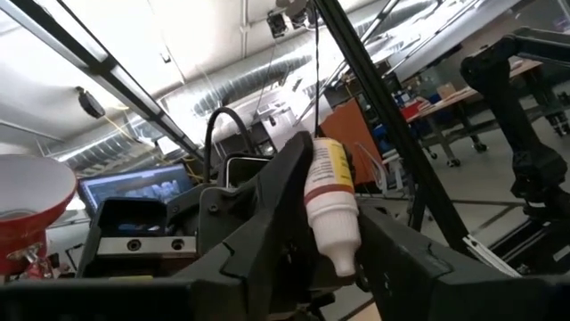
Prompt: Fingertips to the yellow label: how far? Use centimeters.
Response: Approximately 2.1 centimetres.

